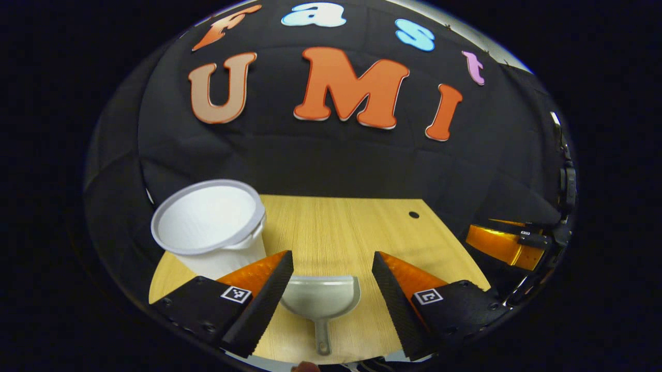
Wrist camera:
Camera-to-point at column 264, row 294 range?
(A) 34 millimeters
(B) 68 millimeters
B
